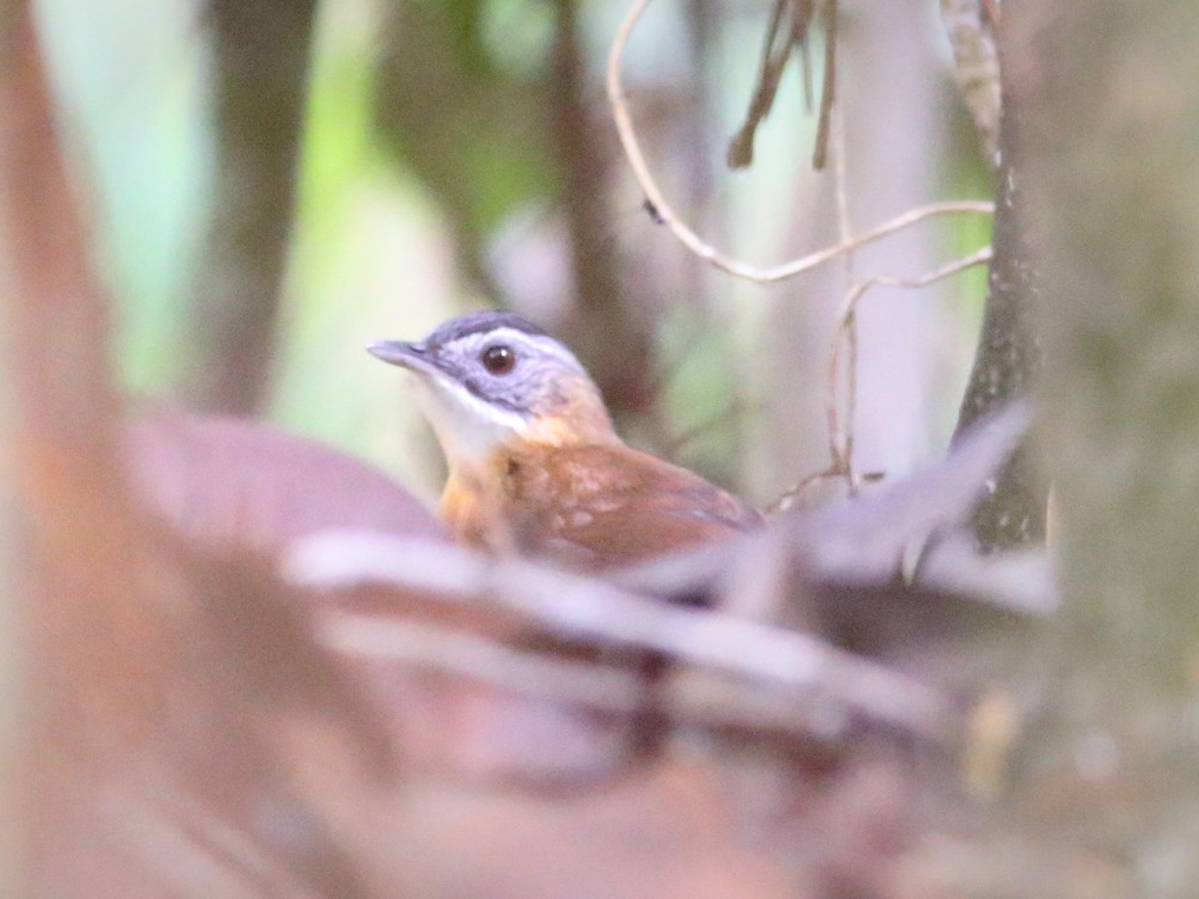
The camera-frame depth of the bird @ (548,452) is 46 cm.
